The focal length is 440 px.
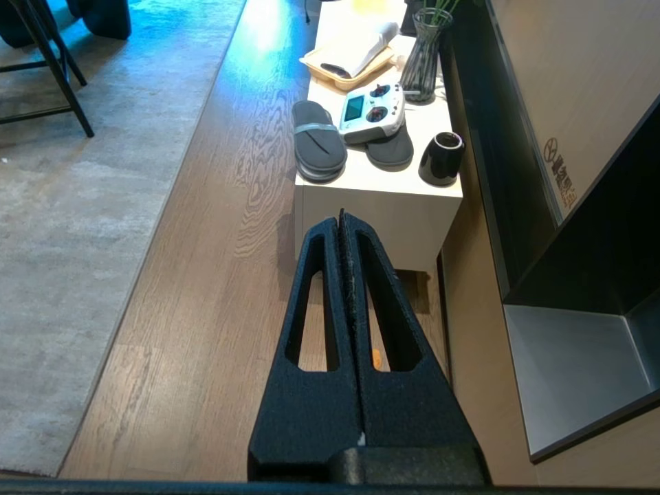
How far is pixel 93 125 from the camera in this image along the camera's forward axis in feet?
5.510

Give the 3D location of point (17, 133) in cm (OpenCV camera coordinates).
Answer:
(-121.6, -44.4, 162.5)

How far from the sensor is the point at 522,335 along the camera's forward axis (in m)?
0.823

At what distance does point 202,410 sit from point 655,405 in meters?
0.905

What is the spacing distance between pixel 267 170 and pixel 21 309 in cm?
88.8

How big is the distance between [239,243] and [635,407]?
108.4 centimetres

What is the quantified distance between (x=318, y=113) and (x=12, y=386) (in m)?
1.039

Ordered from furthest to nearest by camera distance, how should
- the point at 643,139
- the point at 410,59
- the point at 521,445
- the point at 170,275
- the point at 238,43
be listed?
the point at 238,43, the point at 170,275, the point at 410,59, the point at 521,445, the point at 643,139

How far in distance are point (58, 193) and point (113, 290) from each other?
48.6 centimetres

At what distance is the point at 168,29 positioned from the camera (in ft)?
7.057

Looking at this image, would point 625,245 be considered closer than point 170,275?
Yes

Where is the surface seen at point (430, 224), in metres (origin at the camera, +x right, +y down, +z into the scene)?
(0.238, -0.056, 1.083)

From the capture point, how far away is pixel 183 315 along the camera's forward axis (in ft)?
3.982

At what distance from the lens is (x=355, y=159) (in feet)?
3.443

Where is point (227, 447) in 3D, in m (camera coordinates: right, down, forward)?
(-0.242, 0.469, 1.016)

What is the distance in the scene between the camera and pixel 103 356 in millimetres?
1121

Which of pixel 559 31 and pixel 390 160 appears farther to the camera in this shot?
pixel 390 160

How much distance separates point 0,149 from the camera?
1.567m

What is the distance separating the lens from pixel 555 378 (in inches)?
30.43

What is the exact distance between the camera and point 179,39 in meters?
2.103

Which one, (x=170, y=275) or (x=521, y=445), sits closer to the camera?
(x=521, y=445)

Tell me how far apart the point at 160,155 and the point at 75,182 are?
0.306m

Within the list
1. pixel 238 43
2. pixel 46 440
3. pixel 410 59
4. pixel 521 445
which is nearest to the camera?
pixel 521 445
